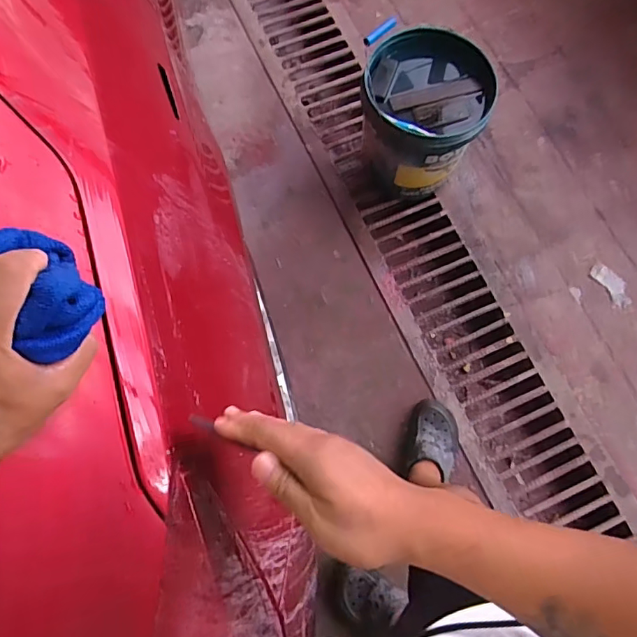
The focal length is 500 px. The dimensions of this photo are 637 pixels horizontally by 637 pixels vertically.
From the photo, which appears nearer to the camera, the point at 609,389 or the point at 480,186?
the point at 609,389

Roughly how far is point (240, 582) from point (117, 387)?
0.665ft

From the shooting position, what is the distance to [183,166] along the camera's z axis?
1.893 feet

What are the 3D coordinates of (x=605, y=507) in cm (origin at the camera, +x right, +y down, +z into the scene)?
(71.2, 46.8, 124.6)

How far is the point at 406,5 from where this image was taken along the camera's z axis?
1831 mm

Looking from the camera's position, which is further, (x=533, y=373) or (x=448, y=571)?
(x=533, y=373)

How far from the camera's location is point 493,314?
4.627 ft

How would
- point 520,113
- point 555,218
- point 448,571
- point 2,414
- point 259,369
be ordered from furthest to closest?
point 520,113 → point 555,218 → point 259,369 → point 448,571 → point 2,414

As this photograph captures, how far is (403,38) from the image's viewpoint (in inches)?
50.40

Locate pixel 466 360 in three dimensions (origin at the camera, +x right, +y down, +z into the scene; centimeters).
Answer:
(42.7, 12.2, 144.9)

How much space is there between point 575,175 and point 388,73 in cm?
70.9

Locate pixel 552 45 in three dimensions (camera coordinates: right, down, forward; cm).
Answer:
(82.5, -96.5, 177.5)

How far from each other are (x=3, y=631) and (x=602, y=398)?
1.36 meters

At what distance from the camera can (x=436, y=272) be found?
1.50 m

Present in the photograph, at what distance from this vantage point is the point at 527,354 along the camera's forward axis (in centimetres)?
134.6

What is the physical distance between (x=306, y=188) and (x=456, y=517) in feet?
4.12

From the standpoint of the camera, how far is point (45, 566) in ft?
1.17

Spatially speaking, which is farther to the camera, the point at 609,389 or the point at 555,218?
the point at 555,218

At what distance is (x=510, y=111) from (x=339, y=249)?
78.1 cm

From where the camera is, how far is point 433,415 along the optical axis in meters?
1.22

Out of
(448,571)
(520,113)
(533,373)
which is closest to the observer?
(448,571)

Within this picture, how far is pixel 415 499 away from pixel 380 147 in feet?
3.60

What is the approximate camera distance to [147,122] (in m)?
0.54
